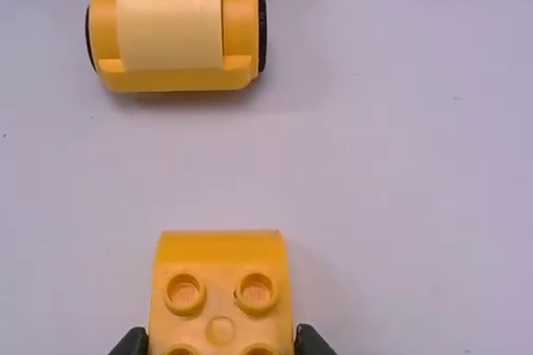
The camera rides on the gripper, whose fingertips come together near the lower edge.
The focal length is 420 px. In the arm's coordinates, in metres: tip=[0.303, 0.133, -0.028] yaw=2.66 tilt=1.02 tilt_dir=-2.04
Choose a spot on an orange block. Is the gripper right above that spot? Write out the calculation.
Orange block: at (220, 334)
Where the gripper would land: (223, 350)
Gap right in the picture ≈ 0.000 m
Gap up in the picture ≈ 0.001 m
Picture right, in the arm's axes = (cos(yaw), sin(yaw)) = (cos(2.66), sin(2.66)) = (-0.886, 0.463)
Picture up, in the arm's axes = (-sin(yaw), cos(yaw)) = (-0.463, -0.886)
Move = gap right × picture right + gap up × picture up = 0.000 × (-0.886, 0.463) + 0.001 × (-0.463, -0.886) = (0.000, -0.001) m
Target = tip + move = (0.303, 0.133) + (0.000, -0.001) = (0.303, 0.132) m
Length of the move = √(0.000² + (-0.001)²) = 0.001 m
Lined up (within 0.02 m)? 0.001 < 0.02, so yes
